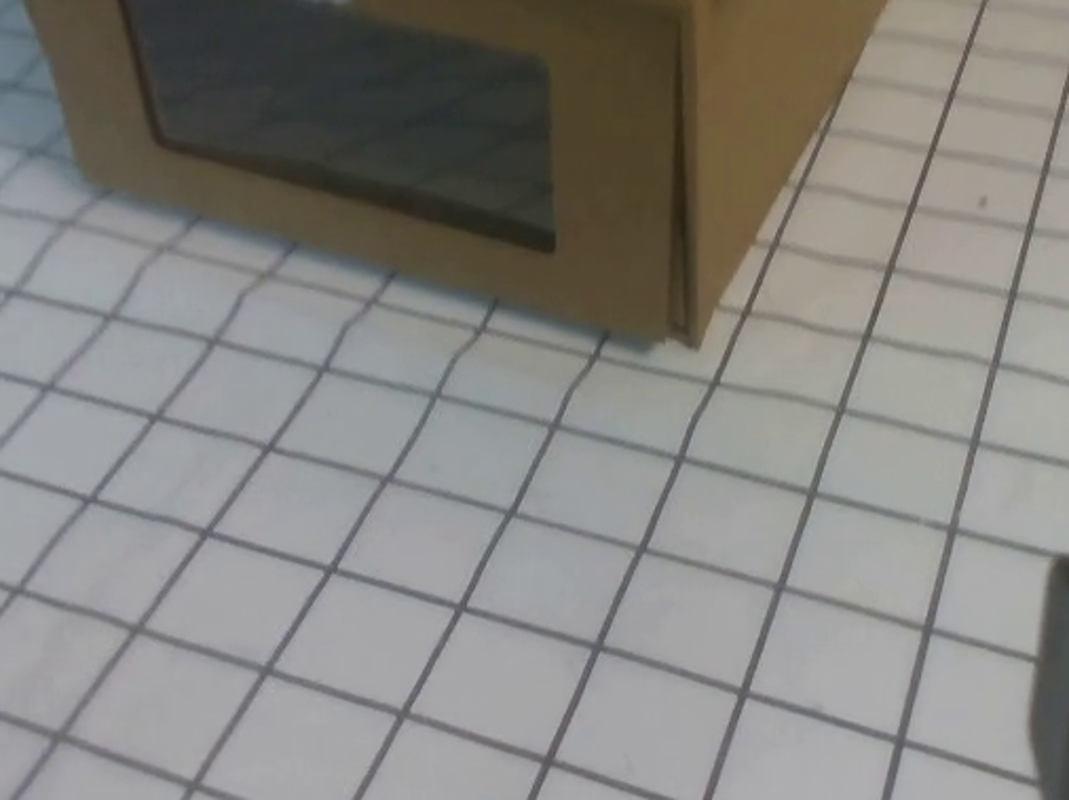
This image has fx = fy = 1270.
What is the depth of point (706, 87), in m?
0.41
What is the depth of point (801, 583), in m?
0.41
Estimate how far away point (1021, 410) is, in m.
0.46
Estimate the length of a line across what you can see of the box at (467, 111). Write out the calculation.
Real size ≈ 31.6 cm
Edges: (66, 111), (824, 111)
Size in the image = 824 − 66 = 758 px
